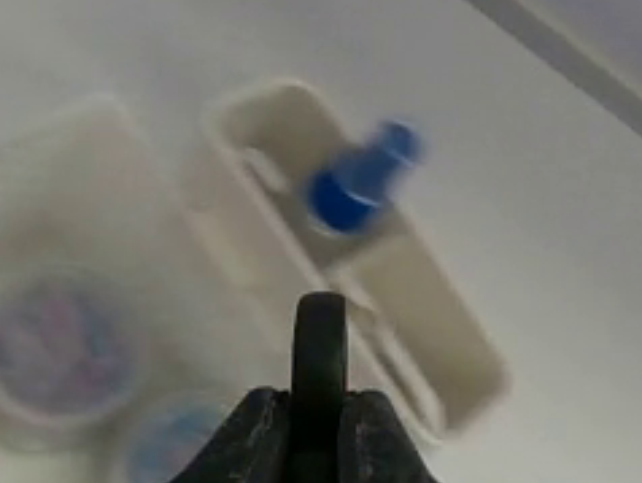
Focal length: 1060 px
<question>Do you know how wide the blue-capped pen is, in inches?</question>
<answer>0.8</answer>
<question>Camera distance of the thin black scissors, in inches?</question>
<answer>5.4</answer>
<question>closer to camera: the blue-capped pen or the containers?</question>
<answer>blue-capped pen</answer>
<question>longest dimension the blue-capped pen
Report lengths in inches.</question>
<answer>1.6</answer>
